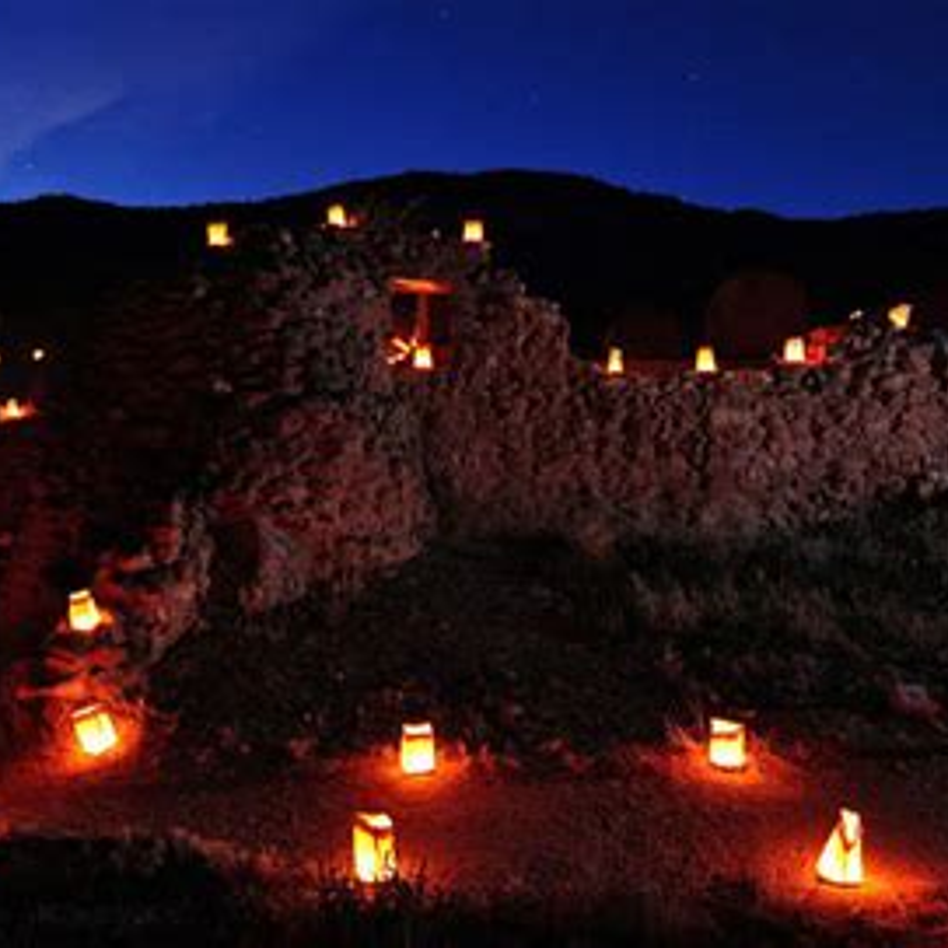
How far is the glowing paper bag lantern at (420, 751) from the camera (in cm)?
664.5
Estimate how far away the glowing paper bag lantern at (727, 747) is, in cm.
657.4
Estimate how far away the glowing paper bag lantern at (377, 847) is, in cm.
519.1
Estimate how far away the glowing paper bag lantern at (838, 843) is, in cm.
515.6
